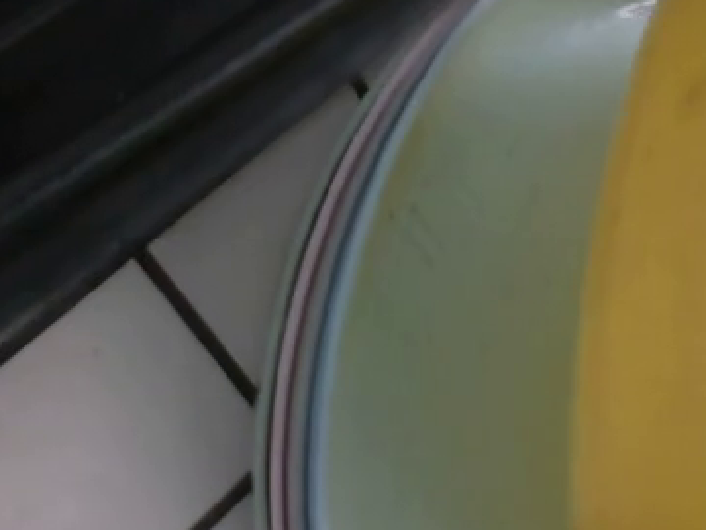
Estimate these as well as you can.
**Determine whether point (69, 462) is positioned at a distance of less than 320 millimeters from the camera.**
Yes

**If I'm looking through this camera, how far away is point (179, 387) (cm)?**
23 centimeters

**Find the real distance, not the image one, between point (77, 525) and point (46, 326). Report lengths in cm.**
4 centimeters

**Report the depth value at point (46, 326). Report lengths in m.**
0.21 meters

